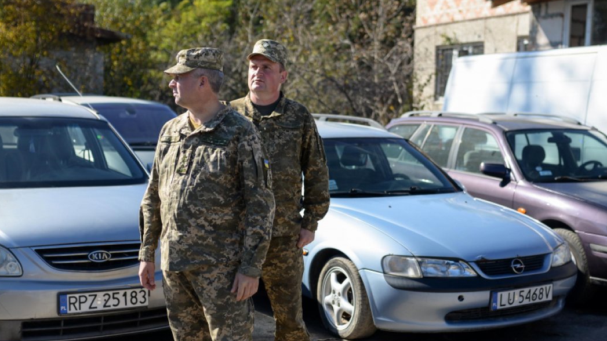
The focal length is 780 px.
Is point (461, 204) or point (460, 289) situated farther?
point (461, 204)

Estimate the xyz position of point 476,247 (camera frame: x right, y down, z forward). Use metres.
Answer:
(1.17, 0.52, 5.27)

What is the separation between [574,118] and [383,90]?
294 inches

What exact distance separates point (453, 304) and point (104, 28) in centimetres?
1635

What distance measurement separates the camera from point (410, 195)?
247 inches

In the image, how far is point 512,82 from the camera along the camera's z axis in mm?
10629

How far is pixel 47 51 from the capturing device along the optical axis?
59.1 feet

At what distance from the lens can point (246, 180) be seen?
3300 mm

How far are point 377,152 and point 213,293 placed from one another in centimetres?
348

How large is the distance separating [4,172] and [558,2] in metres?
12.6

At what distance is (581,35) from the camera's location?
14.9 metres

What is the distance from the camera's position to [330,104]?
1739cm

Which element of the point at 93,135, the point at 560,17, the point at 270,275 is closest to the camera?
the point at 270,275

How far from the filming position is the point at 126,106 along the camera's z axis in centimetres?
1014

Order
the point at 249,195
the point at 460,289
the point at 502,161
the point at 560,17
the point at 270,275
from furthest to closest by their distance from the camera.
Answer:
1. the point at 560,17
2. the point at 502,161
3. the point at 460,289
4. the point at 270,275
5. the point at 249,195

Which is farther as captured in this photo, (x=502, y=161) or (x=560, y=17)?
(x=560, y=17)

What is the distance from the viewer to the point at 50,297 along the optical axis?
14.4 ft

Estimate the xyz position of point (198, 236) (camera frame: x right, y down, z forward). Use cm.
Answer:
(-45, 28, 331)

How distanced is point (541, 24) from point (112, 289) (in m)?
13.1

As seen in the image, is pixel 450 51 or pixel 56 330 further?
pixel 450 51

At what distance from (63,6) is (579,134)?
1346 centimetres

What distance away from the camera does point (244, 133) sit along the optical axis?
3377 mm

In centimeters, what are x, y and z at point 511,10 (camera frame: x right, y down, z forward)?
(472, -364, 1777)
